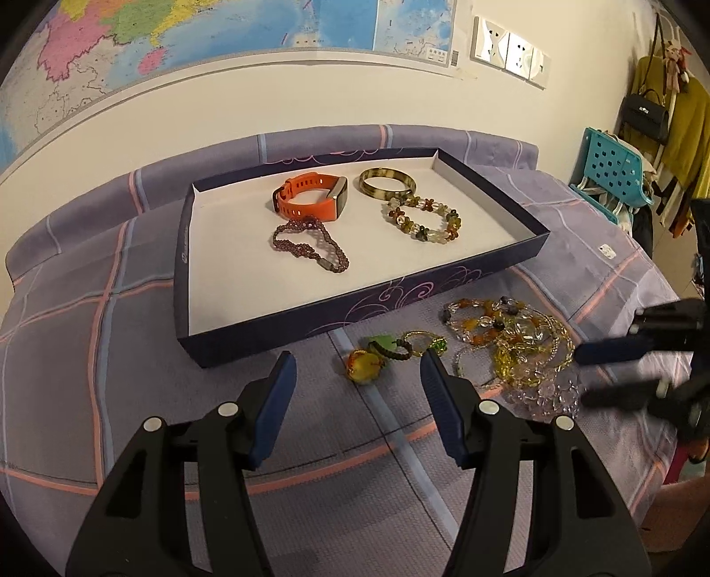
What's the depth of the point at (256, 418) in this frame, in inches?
About 2.9 inches
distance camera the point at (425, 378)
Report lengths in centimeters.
About 11.1 centimeters
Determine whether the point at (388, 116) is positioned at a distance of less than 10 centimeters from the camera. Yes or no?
No
